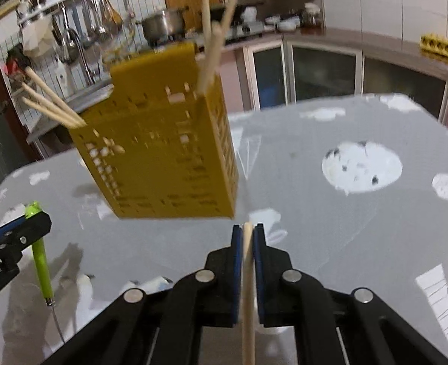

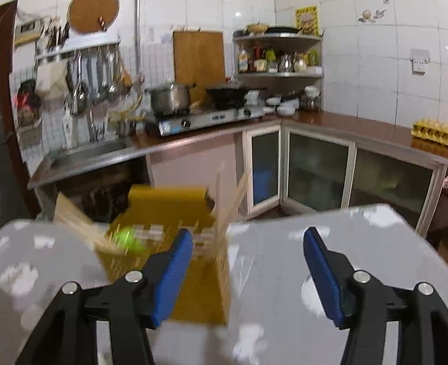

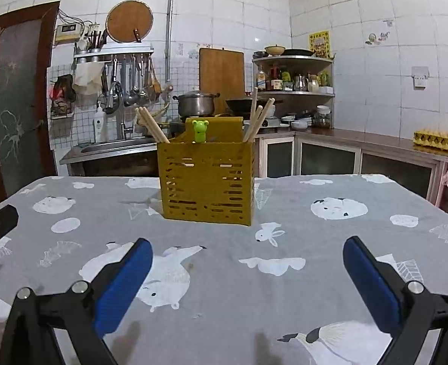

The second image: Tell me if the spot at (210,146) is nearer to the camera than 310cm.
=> yes
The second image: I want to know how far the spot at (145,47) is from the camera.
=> 136.2cm
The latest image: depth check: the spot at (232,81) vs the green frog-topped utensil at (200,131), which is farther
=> the spot at (232,81)
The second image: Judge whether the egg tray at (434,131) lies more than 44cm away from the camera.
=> yes
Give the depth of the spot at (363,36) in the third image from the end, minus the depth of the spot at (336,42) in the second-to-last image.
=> -40.9cm
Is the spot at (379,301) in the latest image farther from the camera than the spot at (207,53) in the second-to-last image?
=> no
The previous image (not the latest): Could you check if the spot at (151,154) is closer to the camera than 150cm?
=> yes
